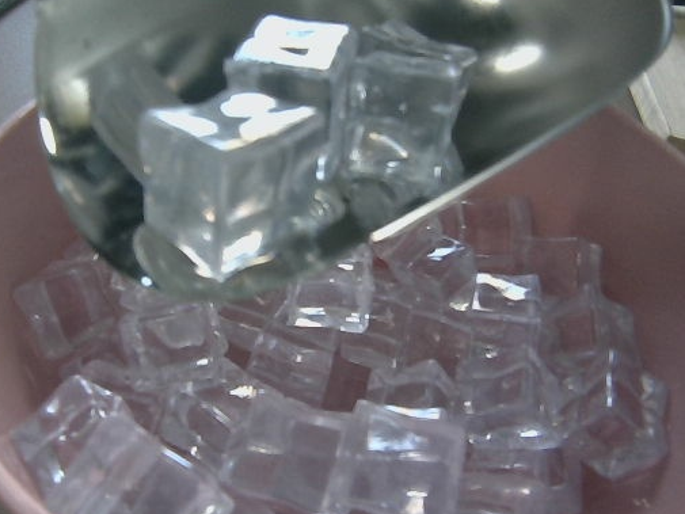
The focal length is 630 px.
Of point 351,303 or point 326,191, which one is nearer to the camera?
point 326,191

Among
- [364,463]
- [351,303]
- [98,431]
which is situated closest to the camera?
[98,431]

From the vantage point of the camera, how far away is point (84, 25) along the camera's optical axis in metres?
0.158

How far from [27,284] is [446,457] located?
12.9 centimetres

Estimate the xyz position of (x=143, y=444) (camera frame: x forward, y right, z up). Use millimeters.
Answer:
(142, -46, -43)

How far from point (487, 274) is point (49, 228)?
0.471ft

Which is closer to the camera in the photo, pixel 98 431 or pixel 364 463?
pixel 98 431

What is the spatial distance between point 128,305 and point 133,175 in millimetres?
48

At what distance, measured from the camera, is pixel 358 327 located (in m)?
0.206

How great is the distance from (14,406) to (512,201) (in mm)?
177

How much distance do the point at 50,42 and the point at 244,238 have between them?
71 mm

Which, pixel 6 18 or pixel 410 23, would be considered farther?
pixel 6 18

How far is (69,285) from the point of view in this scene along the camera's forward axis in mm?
189

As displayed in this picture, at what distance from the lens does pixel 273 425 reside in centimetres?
16.7

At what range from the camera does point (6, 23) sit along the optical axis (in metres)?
0.390

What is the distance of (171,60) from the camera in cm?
16.4

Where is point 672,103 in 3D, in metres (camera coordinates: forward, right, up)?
(0.383, 0.193, 0.090)

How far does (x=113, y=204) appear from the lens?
0.557 ft

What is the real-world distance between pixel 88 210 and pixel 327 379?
9.1 centimetres

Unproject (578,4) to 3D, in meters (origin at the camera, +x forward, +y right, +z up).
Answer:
(0.166, 0.060, 0.064)

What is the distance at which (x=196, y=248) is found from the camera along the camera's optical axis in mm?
155

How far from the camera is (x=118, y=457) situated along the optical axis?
5.44 inches

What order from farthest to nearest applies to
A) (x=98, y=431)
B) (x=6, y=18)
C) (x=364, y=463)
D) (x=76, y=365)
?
(x=6, y=18) > (x=76, y=365) > (x=364, y=463) > (x=98, y=431)
